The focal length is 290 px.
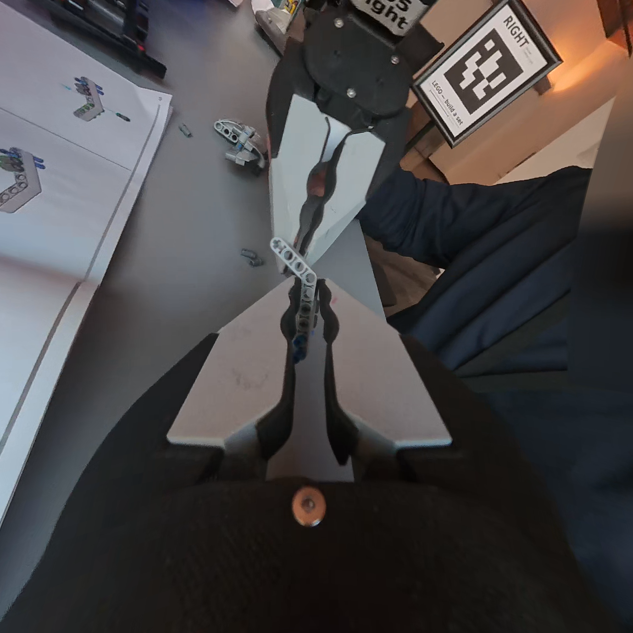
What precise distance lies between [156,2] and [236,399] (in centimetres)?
46.5

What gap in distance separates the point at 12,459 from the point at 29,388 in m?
0.02

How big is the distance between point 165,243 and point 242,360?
0.12 m

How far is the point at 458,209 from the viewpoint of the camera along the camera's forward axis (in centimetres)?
40.2

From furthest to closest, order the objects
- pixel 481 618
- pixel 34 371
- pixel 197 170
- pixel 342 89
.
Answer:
pixel 197 170, pixel 342 89, pixel 34 371, pixel 481 618

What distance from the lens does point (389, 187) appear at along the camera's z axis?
0.38 m

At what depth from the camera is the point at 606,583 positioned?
8.24 inches

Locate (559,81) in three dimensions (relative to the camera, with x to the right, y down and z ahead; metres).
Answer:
(3.447, -3.359, 4.019)

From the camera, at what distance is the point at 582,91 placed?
3.78m

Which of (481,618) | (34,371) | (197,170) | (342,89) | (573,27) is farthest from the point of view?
(573,27)

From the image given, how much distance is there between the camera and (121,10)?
0.730ft

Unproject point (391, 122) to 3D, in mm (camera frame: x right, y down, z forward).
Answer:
(47, -124, 178)

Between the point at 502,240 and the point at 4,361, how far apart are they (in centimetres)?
42.0

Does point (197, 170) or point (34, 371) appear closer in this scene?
point (34, 371)

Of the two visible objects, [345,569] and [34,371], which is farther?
[34,371]

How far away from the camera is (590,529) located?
0.703 feet

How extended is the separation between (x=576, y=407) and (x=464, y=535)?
0.892ft

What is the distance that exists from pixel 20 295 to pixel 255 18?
657 mm

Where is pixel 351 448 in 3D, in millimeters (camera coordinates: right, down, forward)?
(9, 33, 73)

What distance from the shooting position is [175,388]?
0.08m

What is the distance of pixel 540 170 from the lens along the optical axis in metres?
2.60

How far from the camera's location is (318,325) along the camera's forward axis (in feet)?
0.75
